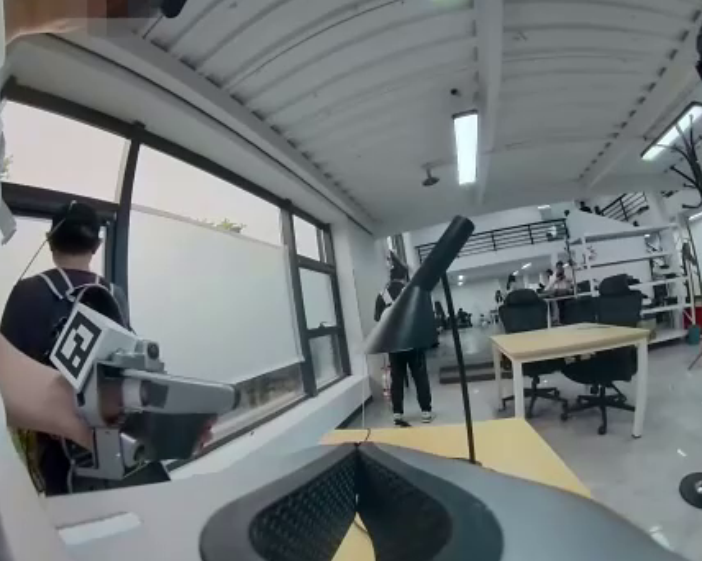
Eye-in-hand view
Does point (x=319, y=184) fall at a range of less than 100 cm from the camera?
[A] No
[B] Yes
A
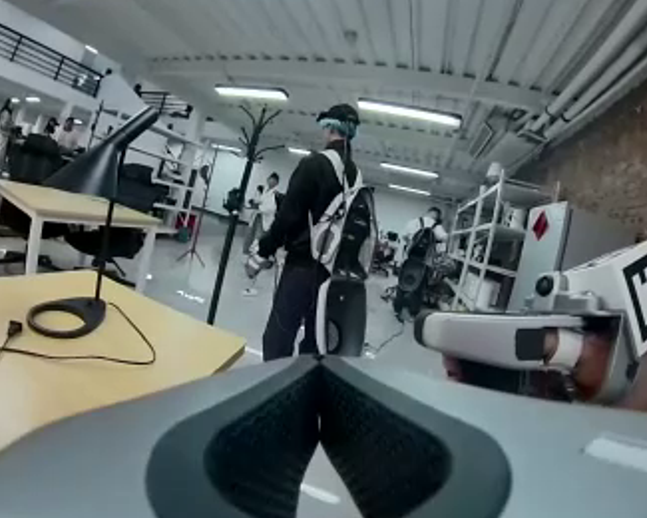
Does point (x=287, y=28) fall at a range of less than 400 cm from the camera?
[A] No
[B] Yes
B
